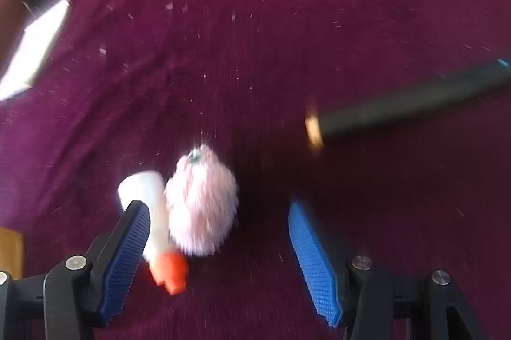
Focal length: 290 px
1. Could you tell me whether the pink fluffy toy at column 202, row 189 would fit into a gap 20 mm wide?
no
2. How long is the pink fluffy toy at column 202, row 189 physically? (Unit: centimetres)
I make the pink fluffy toy at column 202, row 189 about 6 cm.
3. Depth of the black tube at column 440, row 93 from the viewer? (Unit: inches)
Approximately 4 in.
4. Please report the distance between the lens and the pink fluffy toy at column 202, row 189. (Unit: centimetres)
14 cm, roughly.
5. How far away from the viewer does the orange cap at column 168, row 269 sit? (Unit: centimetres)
Its depth is about 14 cm.
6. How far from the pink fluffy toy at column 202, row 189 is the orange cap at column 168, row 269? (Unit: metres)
I get 0.05 m.
